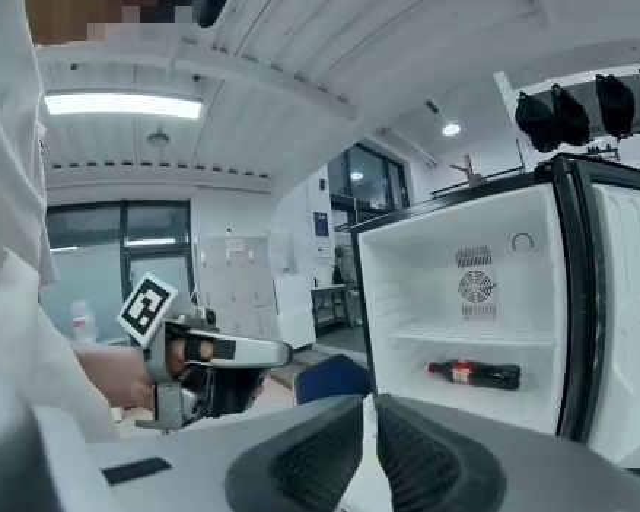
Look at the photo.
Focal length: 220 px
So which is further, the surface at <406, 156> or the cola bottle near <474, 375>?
The surface at <406, 156>.
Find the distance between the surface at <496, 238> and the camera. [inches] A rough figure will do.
Roughly 16 inches.
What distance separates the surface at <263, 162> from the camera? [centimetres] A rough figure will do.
Roughly 295 centimetres.
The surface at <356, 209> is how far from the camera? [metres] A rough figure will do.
Roughly 4.65 metres.
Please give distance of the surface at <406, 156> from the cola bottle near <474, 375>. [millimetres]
Roughly 6225 millimetres.
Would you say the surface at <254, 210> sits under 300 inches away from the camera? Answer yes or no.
Yes.
